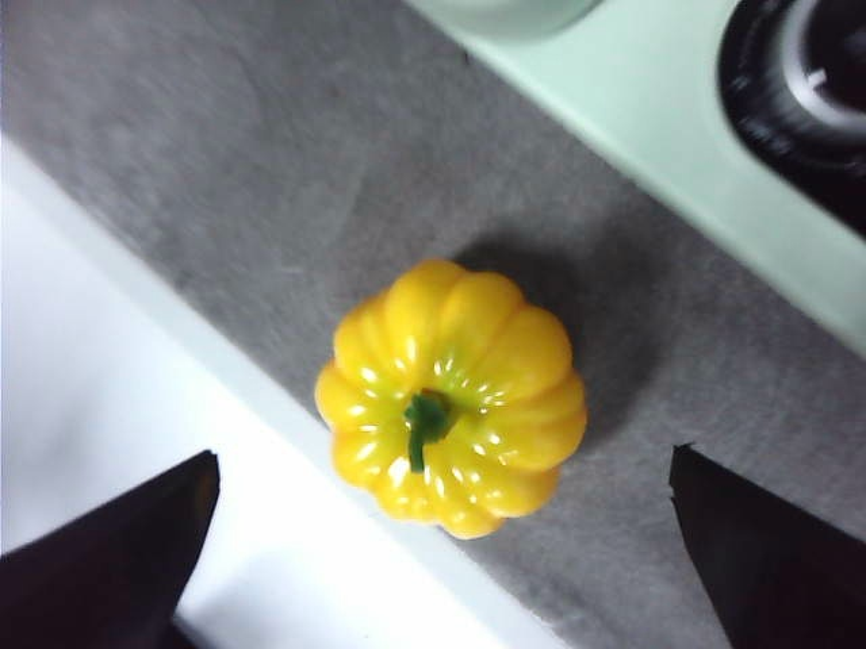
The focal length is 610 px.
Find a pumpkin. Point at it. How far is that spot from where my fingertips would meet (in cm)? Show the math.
Where the fingertips would meet: at (448, 468), depth ≈ 12.3 cm
Pumpkin: at (449, 398), depth ≈ 17.0 cm
Forward = object depth - fingertip depth = 17.0 - 12.3 = 4.7 cm
Right of the fingertips ≈ 0.1 cm
Down from the fingertips ≈ -0.9 cm
Straight-line distance = √(forward² + right² + down²) = √(4.7² + 0.1² + (-0.9)²) = 4.8 cm
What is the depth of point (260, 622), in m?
0.27
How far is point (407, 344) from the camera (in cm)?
17.2
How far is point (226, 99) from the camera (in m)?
0.23
